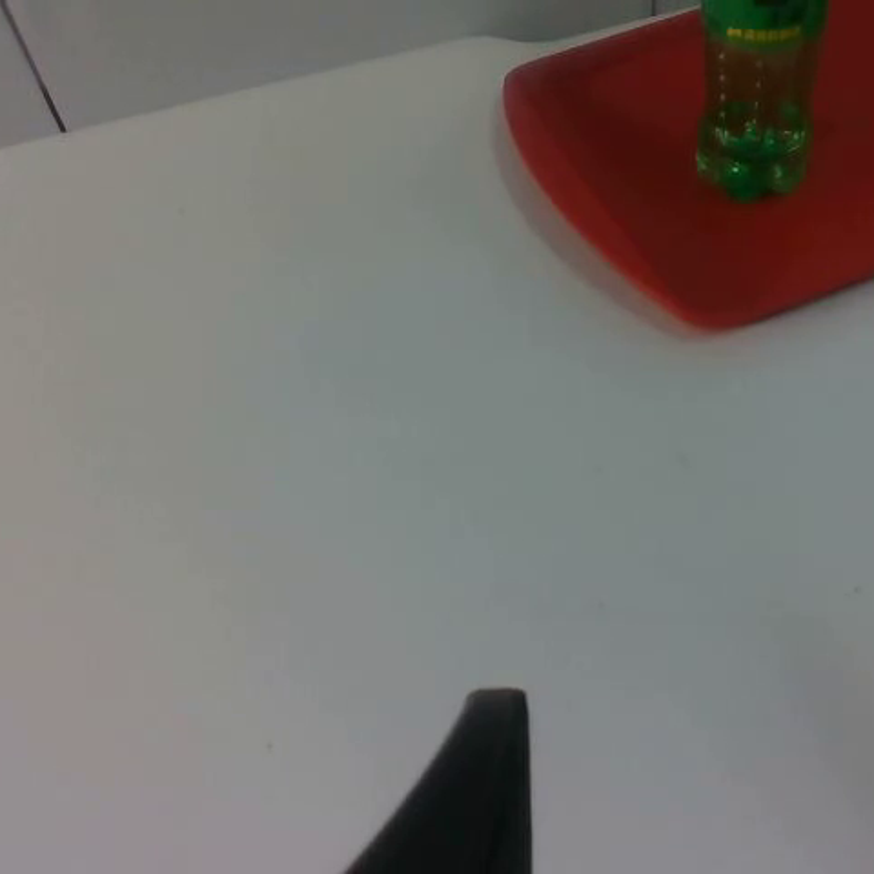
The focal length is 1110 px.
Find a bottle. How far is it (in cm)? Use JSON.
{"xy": [760, 40], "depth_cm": 53.7}
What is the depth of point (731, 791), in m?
0.407
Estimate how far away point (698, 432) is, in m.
0.517
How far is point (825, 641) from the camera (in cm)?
44.3
